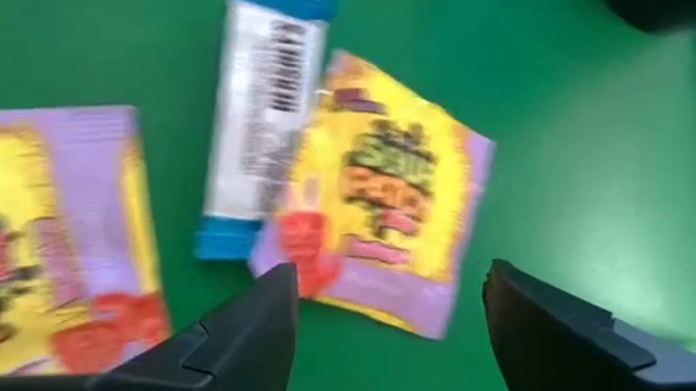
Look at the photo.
How far is it from the yellow-and-pink packet at (382,213) over to the bar at (263,110)?
=> 50 mm.
Taking 340 mm as the threshold, is the bar at (263,110) beyond it from the camera? Return a boolean.
=> False
Is the yellow-and-pink packet at (382,213) more than 86 mm from where the picture was taken? Return a boolean.
=> True
Which one is closer to the lens, pixel (322,366) or pixel (117,182), in this image?
=> Pixel (117,182).
Which is further into the scene, pixel (641,74) or pixel (0,4)?
=> Pixel (641,74).
